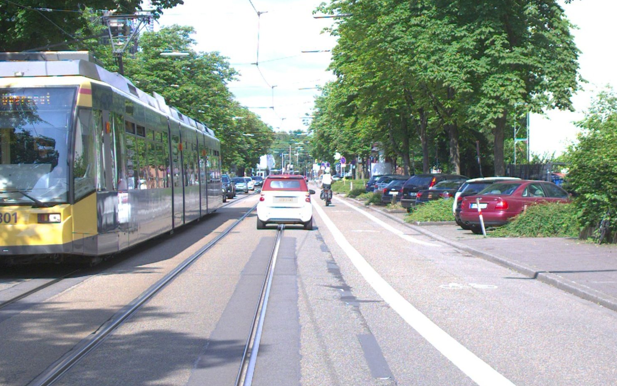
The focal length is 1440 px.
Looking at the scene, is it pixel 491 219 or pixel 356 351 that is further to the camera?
pixel 491 219

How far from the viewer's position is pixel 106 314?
51.6 feet

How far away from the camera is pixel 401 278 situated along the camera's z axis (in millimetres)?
21342

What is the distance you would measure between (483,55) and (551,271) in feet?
76.1

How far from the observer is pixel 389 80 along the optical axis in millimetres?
71056

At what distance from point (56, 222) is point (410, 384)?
11.4 meters

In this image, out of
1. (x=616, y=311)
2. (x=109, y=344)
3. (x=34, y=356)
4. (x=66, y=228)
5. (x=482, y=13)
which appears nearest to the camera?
(x=34, y=356)

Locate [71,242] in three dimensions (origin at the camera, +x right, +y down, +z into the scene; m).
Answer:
(-3.45, 0.72, 20.85)

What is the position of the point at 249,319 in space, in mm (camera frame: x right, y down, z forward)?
(-626, 1344, 15317)

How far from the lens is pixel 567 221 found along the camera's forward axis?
114ft

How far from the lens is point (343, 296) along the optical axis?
18213mm

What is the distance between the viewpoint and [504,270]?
77.8 ft

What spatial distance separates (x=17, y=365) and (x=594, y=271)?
1219 centimetres

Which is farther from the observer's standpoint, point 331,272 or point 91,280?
point 331,272

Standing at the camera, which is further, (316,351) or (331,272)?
(331,272)

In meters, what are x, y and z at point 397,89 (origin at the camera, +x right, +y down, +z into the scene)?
(4.46, -5.12, 71.85)

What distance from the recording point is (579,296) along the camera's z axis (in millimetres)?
18812

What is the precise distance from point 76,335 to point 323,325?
2574mm

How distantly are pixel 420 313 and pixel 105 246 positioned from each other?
707 centimetres

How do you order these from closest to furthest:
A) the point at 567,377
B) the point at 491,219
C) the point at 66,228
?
1. the point at 567,377
2. the point at 66,228
3. the point at 491,219

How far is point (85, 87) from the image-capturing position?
71.0ft

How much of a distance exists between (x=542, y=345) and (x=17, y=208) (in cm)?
1031

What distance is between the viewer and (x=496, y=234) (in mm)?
33965
